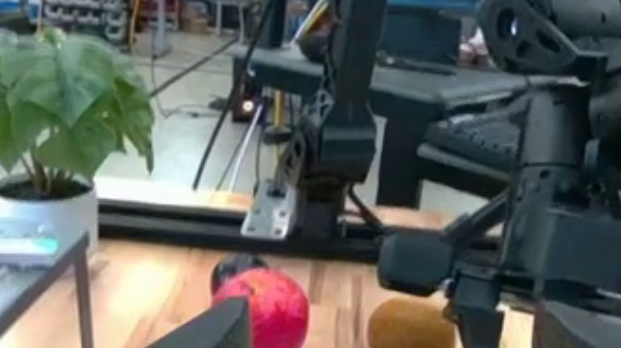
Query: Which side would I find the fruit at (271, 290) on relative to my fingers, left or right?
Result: Left
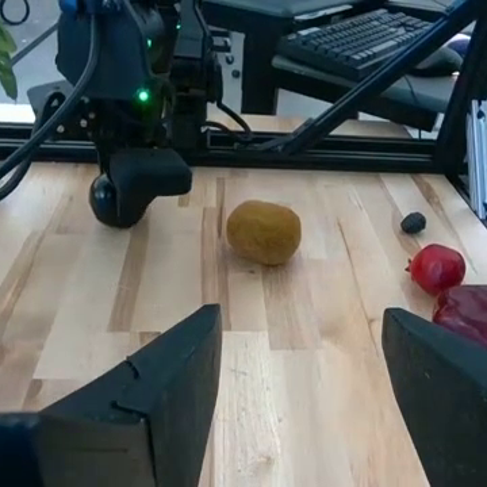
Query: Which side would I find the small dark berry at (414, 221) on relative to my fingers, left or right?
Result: Right
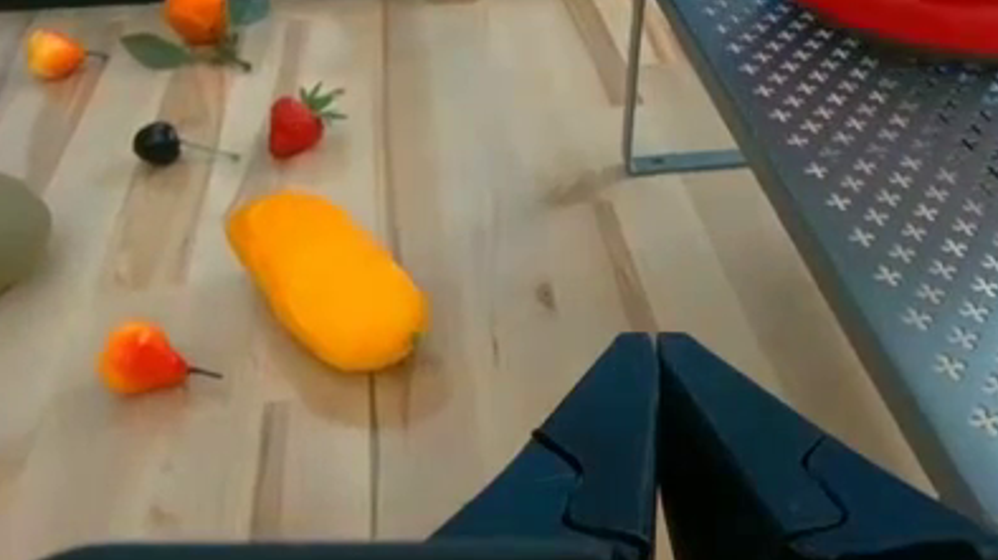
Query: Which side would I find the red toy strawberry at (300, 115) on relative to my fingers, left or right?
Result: Left
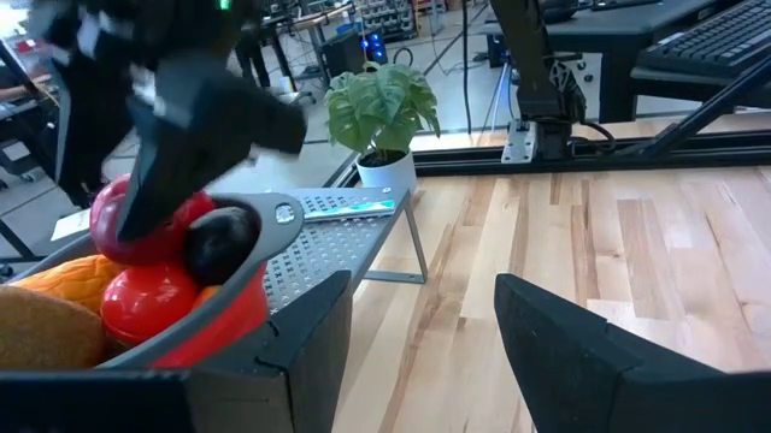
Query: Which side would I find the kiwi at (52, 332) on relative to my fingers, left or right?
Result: Left
